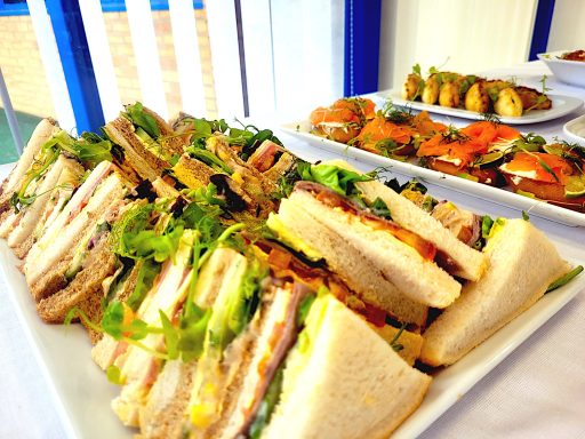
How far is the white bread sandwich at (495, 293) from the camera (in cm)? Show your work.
Edges: (420, 360), (548, 238)
Actual size: about 12.5 cm
Apparent size = sqrt((548 - 420)^2 + (360 - 238)^2) = 177 px
Focal length: about 490 px
Distance = focal length * actual size / apparent size = 490 * 12.5 / 177 = 34.6 cm
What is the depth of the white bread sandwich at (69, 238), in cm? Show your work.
Edges: (120, 172), (30, 287)
Actual size: about 13.0 cm
Apparent size = sqrt((120 - 30)^2 + (287 - 172)^2) = 146 px
Distance = focal length * actual size / apparent size = 490 * 13.0 / 146 = 43.6 cm
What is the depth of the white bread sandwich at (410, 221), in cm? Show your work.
Edges: (328, 161), (481, 275)
Actual size: about 13.9 cm
Apparent size = sqrt((481 - 328)^2 + (275 - 161)^2) = 191 px
Distance = focal length * actual size / apparent size = 490 * 13.9 / 191 = 35.7 cm
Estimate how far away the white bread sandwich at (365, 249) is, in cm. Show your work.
Edges: (282, 199), (445, 307)
Actual size: about 13.3 cm
Apparent size = sqrt((445 - 282)^2 + (307 - 199)^2) = 196 px
Distance = focal length * actual size / apparent size = 490 * 13.3 / 196 = 33.2 cm
